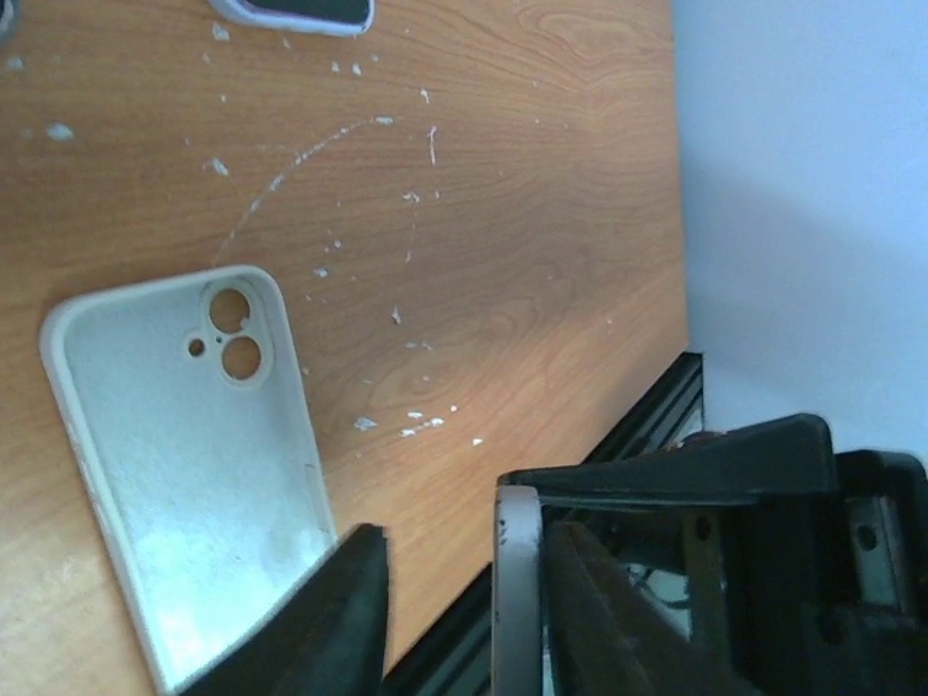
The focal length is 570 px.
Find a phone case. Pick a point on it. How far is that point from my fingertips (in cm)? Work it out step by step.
Where the fingertips would meet: at (467, 557), depth ≈ 9.5 cm
Phone case: at (195, 448), depth ≈ 19.2 cm
Ahead = object depth - fingertip depth = 19.2 - 9.5 = 9.7 cm
Right of the fingertips ≈ -9.1 cm
Down from the fingertips ≈ -0.1 cm
Straight-line distance = √(ahead² + right² + down²) = √(9.7² + (-9.1)² + (-0.1)²) = 13.3 cm
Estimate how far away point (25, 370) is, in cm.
15.6
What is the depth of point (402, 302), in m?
0.277
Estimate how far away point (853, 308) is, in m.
0.601
